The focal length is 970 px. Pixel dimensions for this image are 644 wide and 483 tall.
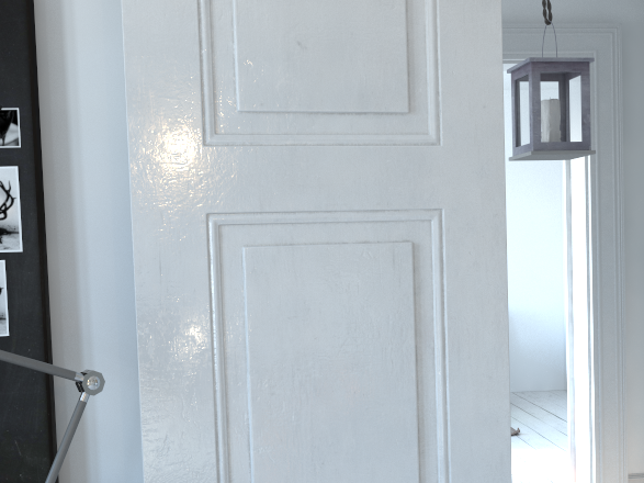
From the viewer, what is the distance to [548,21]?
333 centimetres

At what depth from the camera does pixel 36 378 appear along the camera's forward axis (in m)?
1.71

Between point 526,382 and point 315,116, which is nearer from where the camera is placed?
point 315,116

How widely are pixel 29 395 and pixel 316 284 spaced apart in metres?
0.54

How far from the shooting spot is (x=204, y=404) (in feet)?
5.36

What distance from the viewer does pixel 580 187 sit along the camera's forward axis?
5.02 m

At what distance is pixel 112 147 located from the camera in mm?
1783

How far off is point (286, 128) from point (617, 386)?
3724 millimetres

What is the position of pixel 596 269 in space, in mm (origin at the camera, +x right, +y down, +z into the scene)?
(1405, 142, 4923)

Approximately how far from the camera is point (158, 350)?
162 cm

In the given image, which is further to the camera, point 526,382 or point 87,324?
point 526,382

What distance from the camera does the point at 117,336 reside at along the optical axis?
1782 mm

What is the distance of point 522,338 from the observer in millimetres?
8995

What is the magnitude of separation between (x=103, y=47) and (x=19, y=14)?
5.9 inches

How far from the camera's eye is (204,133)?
1.64m

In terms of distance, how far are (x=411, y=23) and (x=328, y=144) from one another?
26 cm

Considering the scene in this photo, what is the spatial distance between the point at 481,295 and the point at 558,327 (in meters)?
7.56

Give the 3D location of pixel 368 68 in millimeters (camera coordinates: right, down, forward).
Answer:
(81, -298, 1708)

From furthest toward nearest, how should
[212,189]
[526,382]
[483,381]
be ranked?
1. [526,382]
2. [483,381]
3. [212,189]

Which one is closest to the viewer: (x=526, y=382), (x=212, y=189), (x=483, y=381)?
(x=212, y=189)

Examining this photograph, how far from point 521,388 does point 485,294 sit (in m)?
7.52

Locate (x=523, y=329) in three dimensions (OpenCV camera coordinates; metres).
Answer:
(1.89, 0.83, 9.00)
